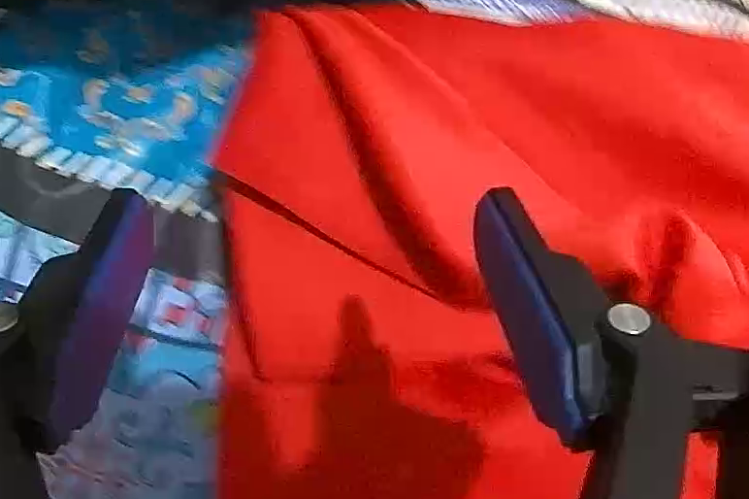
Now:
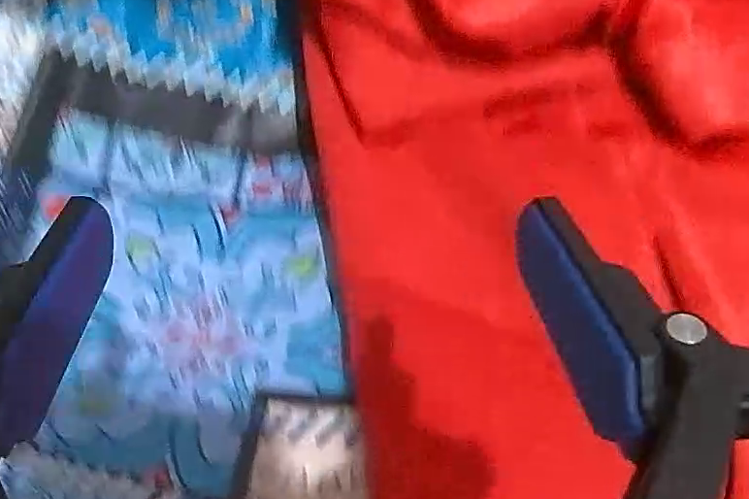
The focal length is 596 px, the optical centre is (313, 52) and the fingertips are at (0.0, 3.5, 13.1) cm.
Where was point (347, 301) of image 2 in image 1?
[239, 477]
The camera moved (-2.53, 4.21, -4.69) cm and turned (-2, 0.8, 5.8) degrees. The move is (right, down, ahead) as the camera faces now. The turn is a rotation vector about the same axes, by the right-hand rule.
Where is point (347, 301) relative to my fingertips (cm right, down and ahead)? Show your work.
In image 1: (239, 477)
Lens distortion: too large to triangulate
Estimated depth ≈ 21.6 cm
Right of the camera ≈ 1.3 cm
Down from the camera ≈ 9.6 cm
From the fingertips = (right, down, depth) − fingertips = (1.3, 9.6, 21.6) − (0.0, 3.5, 13.1) = (1.3, 6.1, 8.5) cm
Between the fingers? no
